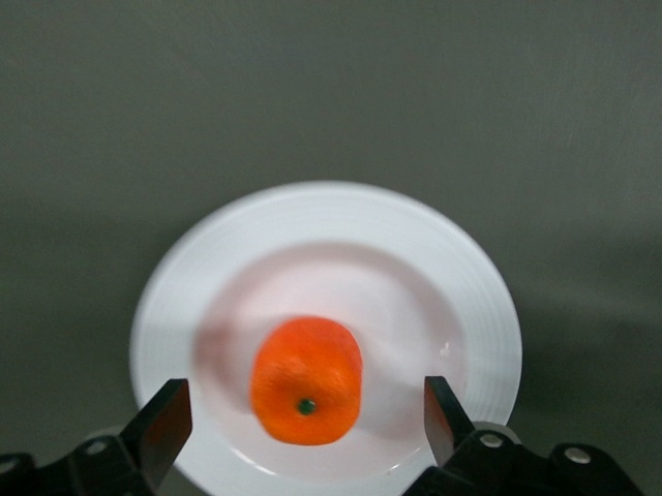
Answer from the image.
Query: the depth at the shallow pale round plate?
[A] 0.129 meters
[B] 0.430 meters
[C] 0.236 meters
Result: C
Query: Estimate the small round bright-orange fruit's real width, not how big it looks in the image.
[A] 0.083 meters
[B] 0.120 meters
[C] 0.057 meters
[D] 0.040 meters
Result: C
